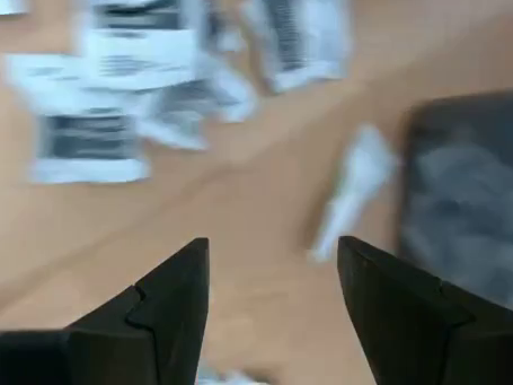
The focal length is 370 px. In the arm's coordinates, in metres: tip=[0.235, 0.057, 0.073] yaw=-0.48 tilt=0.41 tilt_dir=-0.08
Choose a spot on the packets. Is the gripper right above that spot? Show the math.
Packets: at (88, 148)
Spot straight below the gripper: (199, 196)
Error right in the picture ≈ -0.049 m
Error up in the picture ≈ 0.026 m
Picture right, in the arm's axes = (cos(yaw), sin(yaw)) = (cos(-0.48), sin(-0.48)) = (0.887, -0.462)
Picture up, in the arm's axes = (-sin(yaw), cos(yaw)) = (0.462, 0.887)
Move = error right × picture right + error up × picture up = -0.049 × (0.887, -0.462) + 0.026 × (0.462, 0.887) = (-0.031, 0.046) m
Goal = tip + move = (0.235, 0.057) + (-0.031, 0.046) = (0.204, 0.103) m
Distance to move = √((-0.031)² + 0.046²) = 0.055 m
Lined up (within 0.02 m)? 0.055 ≥ 0.02, so no
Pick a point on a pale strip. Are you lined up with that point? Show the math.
Pale strip: at (353, 193)
Spot straight below the gripper: (199, 196)
Error right in the picture ≈ 0.087 m
Error up in the picture ≈ -0.004 m
Picture right, in the arm's axes = (cos(yaw), sin(yaw)) = (cos(-0.48), sin(-0.48)) = (0.887, -0.462)
Picture up, in the arm's axes = (-sin(yaw), cos(yaw)) = (0.462, 0.887)
Move = error right × picture right + error up × picture up = 0.087 × (0.887, -0.462) + (-0.004) × (0.462, 0.887) = (0.075, -0.044) m
Goal = tip + move = (0.235, 0.057) + (0.075, -0.044) = (0.310, 0.013) m
Distance to move = √(0.075² + (-0.044)²) = 0.087 m
Lined up (within 0.02 m)? 0.087 ≥ 0.02, so no
